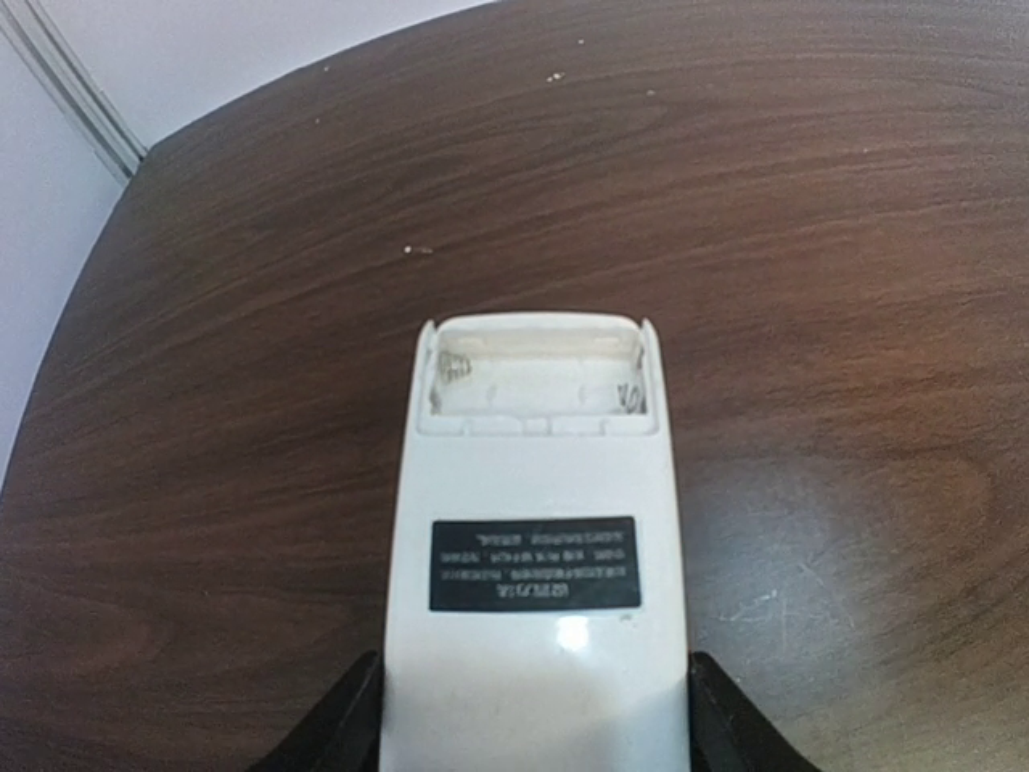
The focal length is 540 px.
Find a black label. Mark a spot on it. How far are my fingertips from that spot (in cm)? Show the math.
Where the fingertips would meet: at (534, 683), depth ≈ 9.3 cm
Black label: at (494, 563), depth ≈ 9.2 cm
Forward = object depth - fingertip depth = 9.2 - 9.3 = -0.1 cm
Right of the fingertips ≈ -0.7 cm
Down from the fingertips ≈ -2.5 cm
Total distance = √(forward² + right² + down²) = √((-0.1)² + (-0.7)² + (-2.5)²) = 2.6 cm
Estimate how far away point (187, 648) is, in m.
0.143
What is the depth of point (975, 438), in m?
0.122
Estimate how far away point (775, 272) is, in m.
0.165
